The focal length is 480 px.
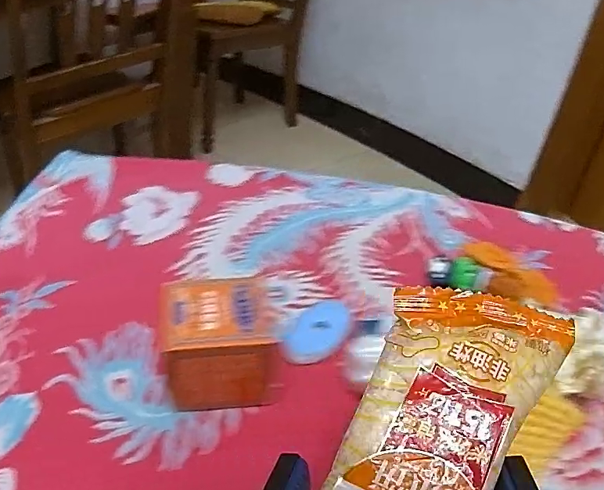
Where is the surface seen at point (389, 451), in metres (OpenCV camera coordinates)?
(0.019, 0.046, 0.099)

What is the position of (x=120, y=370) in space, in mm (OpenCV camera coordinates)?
(-99, 61, 238)

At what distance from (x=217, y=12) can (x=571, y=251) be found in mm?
1525

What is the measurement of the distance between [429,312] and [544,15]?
1374 mm

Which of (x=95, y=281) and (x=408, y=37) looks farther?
(x=408, y=37)

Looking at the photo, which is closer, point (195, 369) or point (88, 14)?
point (195, 369)

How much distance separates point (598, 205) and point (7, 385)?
1677mm

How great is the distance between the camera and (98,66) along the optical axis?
899 millimetres

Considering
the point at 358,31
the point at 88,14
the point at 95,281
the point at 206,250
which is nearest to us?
the point at 95,281

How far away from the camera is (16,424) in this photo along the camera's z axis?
0.205 metres

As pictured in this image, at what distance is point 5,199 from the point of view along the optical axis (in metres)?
1.430

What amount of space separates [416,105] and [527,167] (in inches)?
17.35

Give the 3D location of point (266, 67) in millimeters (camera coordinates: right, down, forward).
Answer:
(-180, -769, 2001)

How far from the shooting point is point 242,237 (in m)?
0.336

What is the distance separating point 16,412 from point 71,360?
43mm

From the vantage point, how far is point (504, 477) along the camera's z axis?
0.095 metres

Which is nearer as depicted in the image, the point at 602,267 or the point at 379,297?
the point at 379,297

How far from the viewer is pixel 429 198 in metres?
0.405

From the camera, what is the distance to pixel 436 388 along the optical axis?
0.350 feet

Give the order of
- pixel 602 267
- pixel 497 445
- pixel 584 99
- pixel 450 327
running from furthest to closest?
pixel 584 99 > pixel 602 267 > pixel 450 327 > pixel 497 445

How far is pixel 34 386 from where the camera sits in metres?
0.225

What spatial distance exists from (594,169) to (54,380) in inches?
64.52

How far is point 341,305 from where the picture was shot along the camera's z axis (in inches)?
11.22
